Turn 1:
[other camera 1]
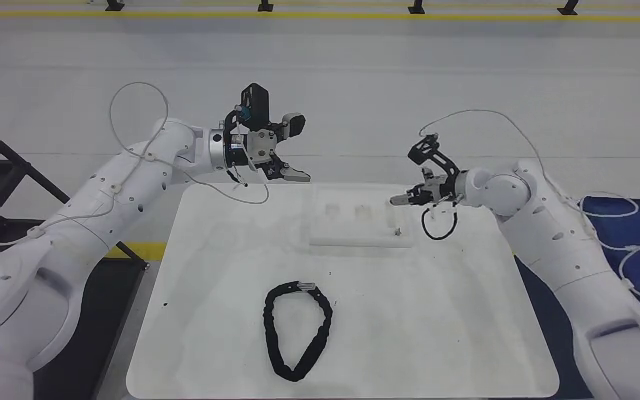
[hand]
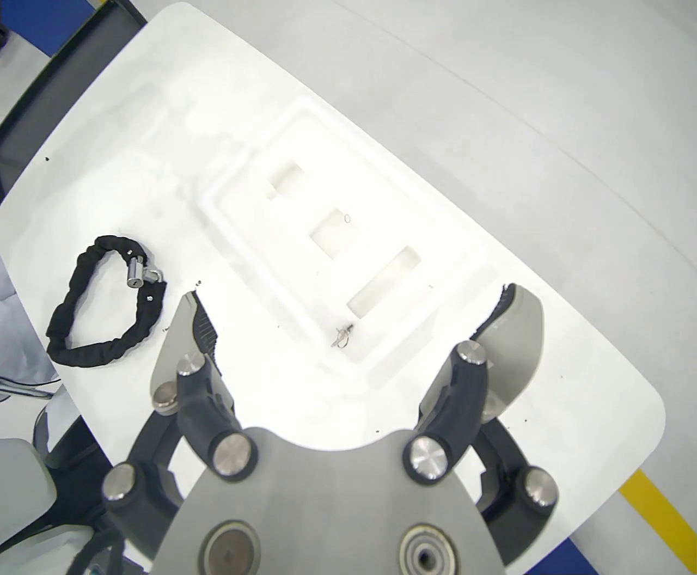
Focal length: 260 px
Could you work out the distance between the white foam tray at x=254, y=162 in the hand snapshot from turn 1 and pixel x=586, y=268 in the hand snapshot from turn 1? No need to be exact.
roughly 1030 mm

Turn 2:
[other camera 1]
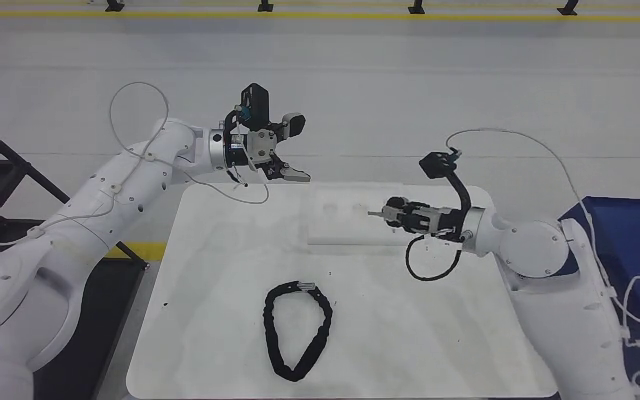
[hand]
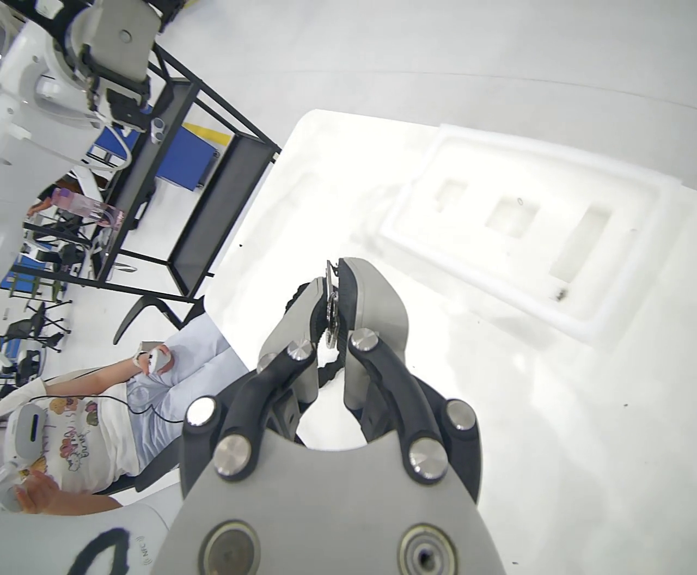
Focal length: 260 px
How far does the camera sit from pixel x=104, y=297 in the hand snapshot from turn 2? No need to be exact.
roughly 2895 mm

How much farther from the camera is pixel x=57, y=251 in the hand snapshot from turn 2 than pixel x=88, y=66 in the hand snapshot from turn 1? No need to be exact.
2767 mm

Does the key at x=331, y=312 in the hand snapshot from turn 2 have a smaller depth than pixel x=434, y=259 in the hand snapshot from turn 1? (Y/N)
Y

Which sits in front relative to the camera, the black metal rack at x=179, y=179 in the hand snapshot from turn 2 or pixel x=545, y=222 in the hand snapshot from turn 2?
pixel x=545, y=222 in the hand snapshot from turn 2

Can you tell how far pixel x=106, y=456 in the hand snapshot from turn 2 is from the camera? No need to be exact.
roughly 636 mm

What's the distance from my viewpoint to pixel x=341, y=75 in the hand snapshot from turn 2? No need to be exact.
roughly 1500 mm

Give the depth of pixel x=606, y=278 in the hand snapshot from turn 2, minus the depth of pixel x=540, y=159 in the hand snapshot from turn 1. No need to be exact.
-577 mm

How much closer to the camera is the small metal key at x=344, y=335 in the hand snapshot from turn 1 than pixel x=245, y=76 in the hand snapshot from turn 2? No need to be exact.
1855 mm

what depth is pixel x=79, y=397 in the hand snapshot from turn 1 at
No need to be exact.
roughly 376 mm

